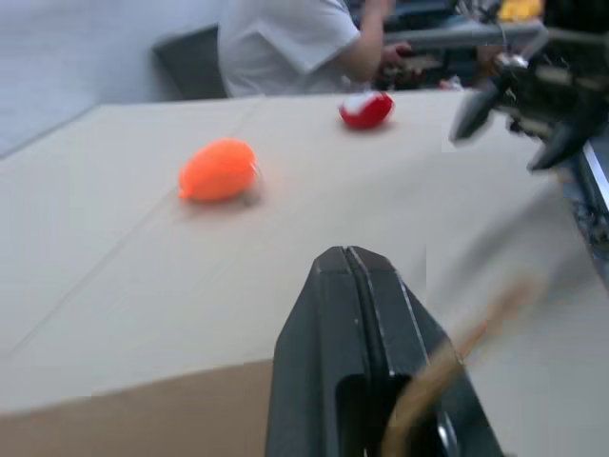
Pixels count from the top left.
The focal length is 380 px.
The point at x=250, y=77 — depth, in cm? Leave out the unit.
95.1

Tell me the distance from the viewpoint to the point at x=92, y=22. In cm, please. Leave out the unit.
83.1

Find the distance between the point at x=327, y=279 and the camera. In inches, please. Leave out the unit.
2.8

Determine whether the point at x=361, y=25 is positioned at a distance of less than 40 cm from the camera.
no

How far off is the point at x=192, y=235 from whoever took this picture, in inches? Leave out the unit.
14.7

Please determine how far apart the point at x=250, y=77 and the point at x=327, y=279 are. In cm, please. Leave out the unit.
97.4

